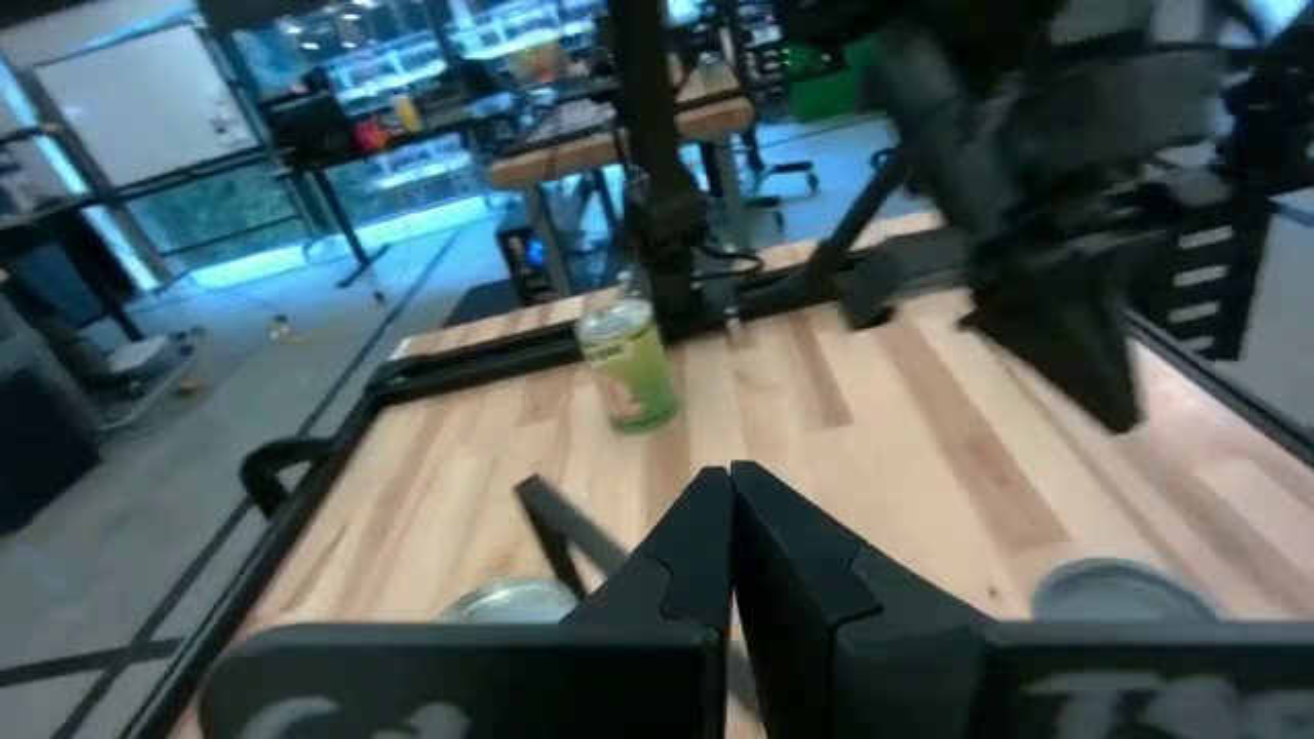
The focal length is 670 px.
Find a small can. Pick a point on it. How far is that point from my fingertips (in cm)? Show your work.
Where the fingertips would meet: pixel (725, 492), depth ≈ 11.0 cm
Small can: pixel (619, 337), depth ≈ 55.3 cm
Ahead = object depth − fingertip depth = 55.3 − 11.0 = 44.3 cm
Right of the fingertips ≈ -4.7 cm
Down from the fingertips ≈ -5.1 cm
Distance = √(ahead² + right² + down²) = √(44.3² + (-4.7)² + (-5.1)²) = 44.8 cm
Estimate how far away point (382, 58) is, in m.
4.26
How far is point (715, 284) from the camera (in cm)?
75.4
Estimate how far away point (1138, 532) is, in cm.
37.5
